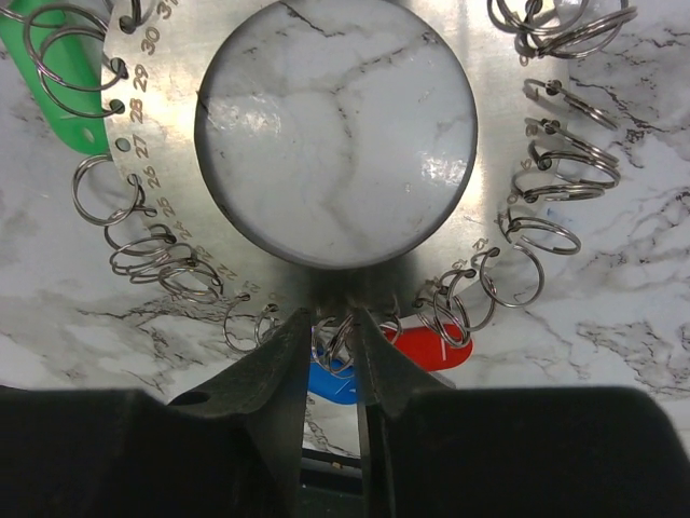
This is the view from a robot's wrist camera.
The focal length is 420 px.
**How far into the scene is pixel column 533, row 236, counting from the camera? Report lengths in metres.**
0.149 m.

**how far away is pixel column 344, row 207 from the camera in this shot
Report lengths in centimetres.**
14.6 cm.

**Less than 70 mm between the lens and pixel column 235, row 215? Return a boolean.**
False

